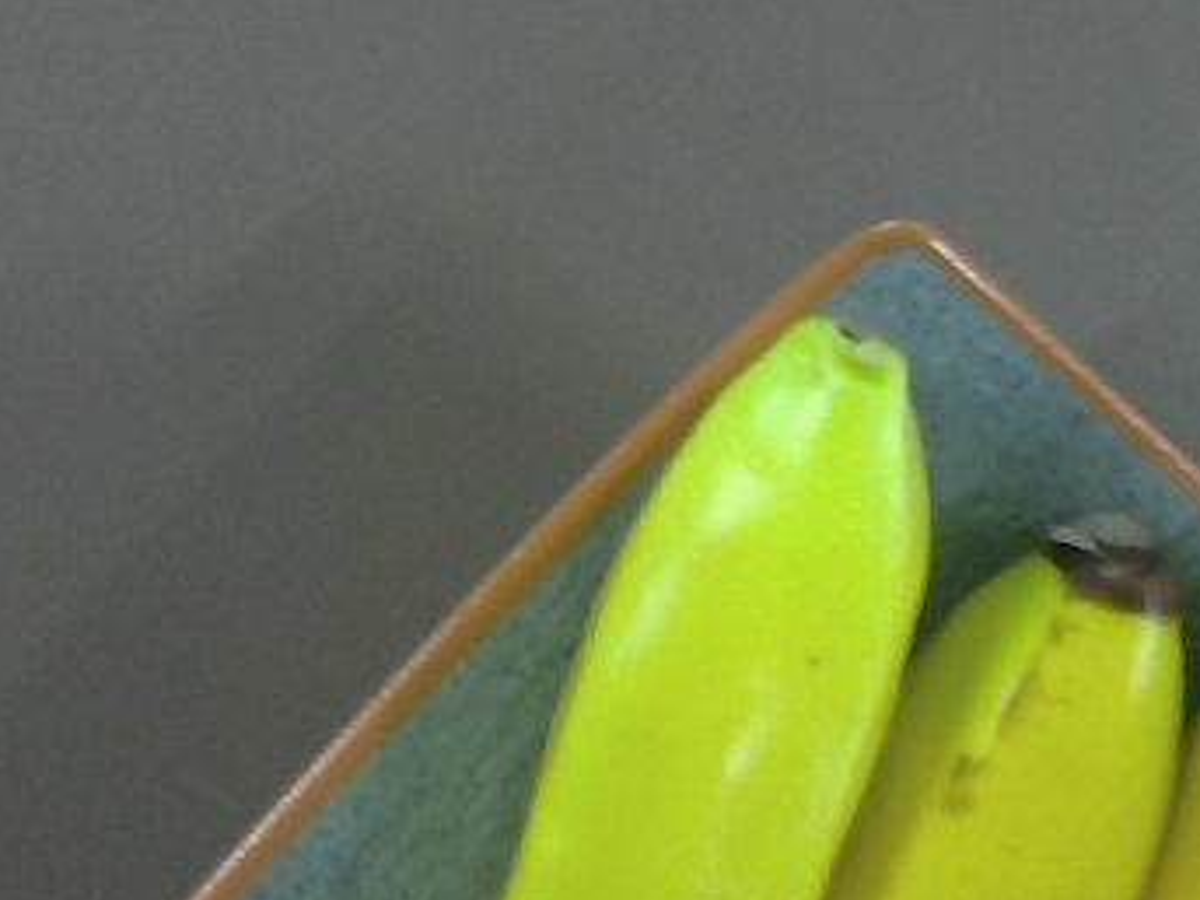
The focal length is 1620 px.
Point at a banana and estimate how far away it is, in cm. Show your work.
Position in the image: (732, 684)
Edge pixels: (560, 704), (852, 810)
Size in pixels = √((852 − 560)² + (810 − 704)²) = 311 px
True size ≈ 3.4 cm
Depth = focal length × true size / size in pixels = 1620 × 3.4 / 311 = 17.7 cm
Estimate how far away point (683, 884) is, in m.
0.172
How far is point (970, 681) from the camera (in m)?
0.192
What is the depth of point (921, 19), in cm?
26.7
